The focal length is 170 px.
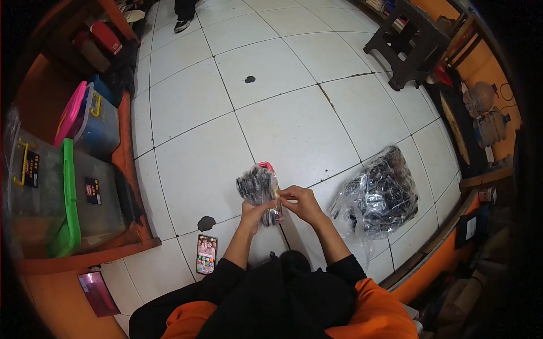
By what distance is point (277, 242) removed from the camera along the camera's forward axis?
576mm

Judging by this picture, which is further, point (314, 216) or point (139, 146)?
point (139, 146)

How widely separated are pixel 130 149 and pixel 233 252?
2.088 feet

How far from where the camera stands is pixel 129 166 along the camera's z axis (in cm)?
56.7

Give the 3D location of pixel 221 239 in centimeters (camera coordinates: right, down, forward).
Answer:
(-14.0, 25.8, 58.3)

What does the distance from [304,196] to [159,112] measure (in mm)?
754

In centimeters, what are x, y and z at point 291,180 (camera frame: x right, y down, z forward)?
(11.0, 4.2, 62.2)

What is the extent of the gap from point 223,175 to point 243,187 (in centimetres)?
20.4

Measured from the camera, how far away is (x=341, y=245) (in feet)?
1.174

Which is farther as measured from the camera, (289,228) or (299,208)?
(289,228)

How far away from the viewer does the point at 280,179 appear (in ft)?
2.044

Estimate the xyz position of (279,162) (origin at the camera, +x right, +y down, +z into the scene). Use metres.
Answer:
(0.071, -0.024, 0.637)

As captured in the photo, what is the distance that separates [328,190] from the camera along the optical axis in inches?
23.85

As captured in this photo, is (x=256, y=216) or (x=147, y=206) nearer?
(x=256, y=216)

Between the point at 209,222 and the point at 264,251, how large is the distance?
0.226m

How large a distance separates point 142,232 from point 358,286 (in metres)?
0.681

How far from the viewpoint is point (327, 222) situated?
1.291 ft

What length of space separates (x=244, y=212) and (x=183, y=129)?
1.527 ft

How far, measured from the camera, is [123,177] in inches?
20.00

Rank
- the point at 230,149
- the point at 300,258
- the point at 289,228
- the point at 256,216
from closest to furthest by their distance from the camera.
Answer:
the point at 256,216, the point at 300,258, the point at 289,228, the point at 230,149

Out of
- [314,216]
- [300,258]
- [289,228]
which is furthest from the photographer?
[289,228]

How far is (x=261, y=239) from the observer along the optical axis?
0.581m

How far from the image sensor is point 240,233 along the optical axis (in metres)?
0.416
